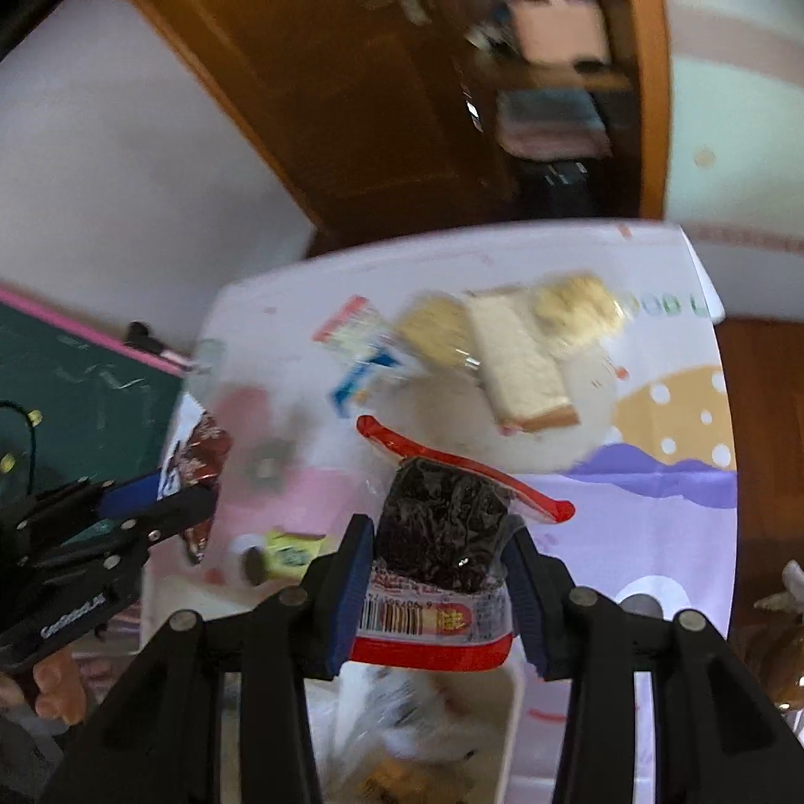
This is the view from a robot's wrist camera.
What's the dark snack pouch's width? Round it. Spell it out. Four centimetres
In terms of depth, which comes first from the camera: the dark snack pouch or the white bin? The dark snack pouch
